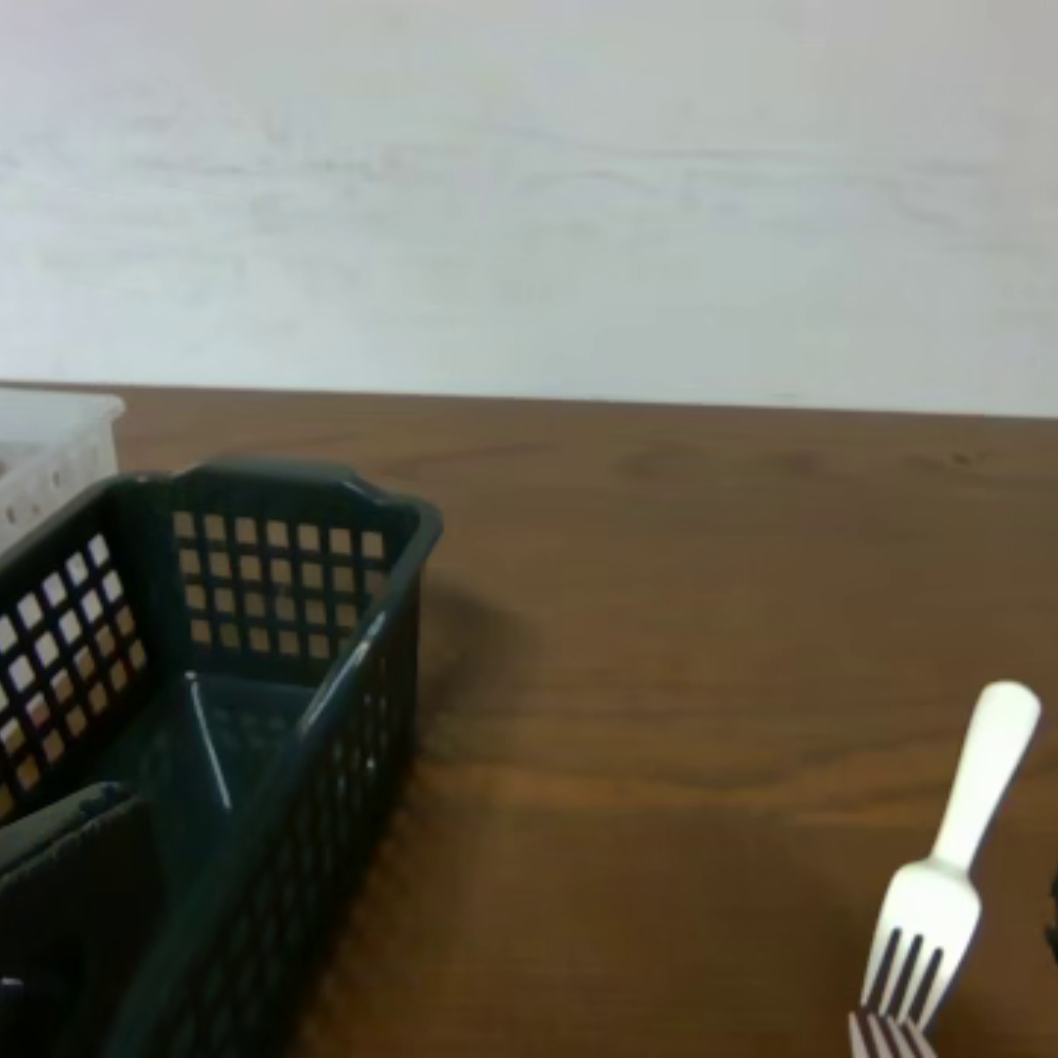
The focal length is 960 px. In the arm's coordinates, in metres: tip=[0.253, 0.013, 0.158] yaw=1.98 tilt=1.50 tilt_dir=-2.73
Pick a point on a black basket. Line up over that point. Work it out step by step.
Black basket: at (113, 739)
Where the gripper would land: below the image
Error right in the image ≈ -0.183 m
Error up in the image ≈ 0.198 m
Image right, in the arm's axes = (cos(yaw), sin(yaw)) = (cos(1.98), sin(1.98)) = (-0.398, 0.917)
Image up, in the arm's axes = (-sin(yaw), cos(yaw)) = (-0.917, -0.398)
Move = error right × image right + error up × image up = -0.183 × (-0.398, 0.917) + 0.198 × (-0.917, -0.398) = (-0.109, -0.247) m
New position = tip + move = (0.253, 0.013) + (-0.109, -0.247) = (0.144, -0.234) m
Distance to move = √((-0.109)² + (-0.247)²) = 0.270 m
Lined up before the move (within 0.02 m)? 0.270 ≥ 0.02, so no
